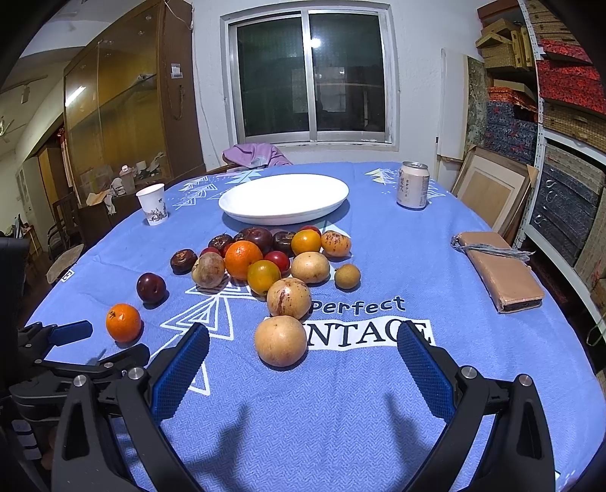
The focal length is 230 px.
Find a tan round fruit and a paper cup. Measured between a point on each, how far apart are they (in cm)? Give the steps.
Tan round fruit: at (348, 274), depth ≈ 24.7 cm
Paper cup: at (150, 197), depth ≈ 42.2 cm
Gap across the image ≈ 41.6 cm
Depth gap = 42.2 - 24.7 = 17.5 cm
Total distance = sqrt(gap across the image^2 + depth gap^2) = sqrt(41.6^2 + 17.5^2) = 45.1 cm
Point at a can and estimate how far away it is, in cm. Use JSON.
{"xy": [413, 176], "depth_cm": 39.6}
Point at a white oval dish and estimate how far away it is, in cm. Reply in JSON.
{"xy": [283, 198], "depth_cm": 49.2}
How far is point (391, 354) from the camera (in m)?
0.176
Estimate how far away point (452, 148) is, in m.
1.255
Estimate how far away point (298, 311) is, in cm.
21.3
